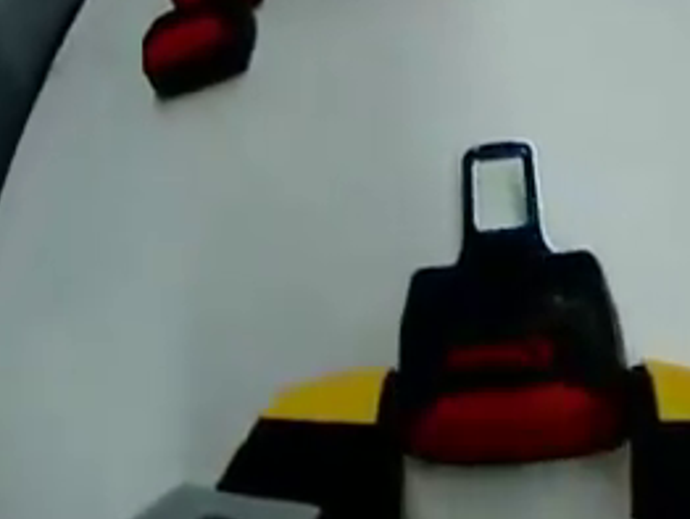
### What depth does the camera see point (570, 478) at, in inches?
About 4.6 in.

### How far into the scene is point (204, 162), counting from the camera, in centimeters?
About 21.9 cm.

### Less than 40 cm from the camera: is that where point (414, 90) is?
Yes.

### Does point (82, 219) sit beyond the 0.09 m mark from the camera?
Yes.

